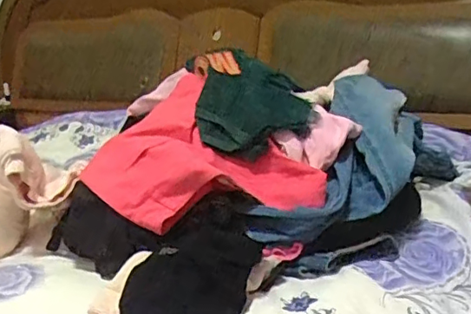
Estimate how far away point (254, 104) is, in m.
0.901
